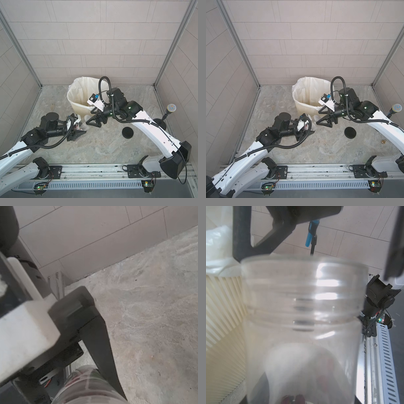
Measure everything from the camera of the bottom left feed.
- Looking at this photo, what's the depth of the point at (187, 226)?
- 695 mm
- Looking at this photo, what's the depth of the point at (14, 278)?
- 95 mm
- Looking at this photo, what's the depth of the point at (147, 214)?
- 673 mm
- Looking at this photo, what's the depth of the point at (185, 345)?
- 442 mm
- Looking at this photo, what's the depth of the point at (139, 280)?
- 611 mm
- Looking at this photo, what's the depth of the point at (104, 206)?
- 657 mm
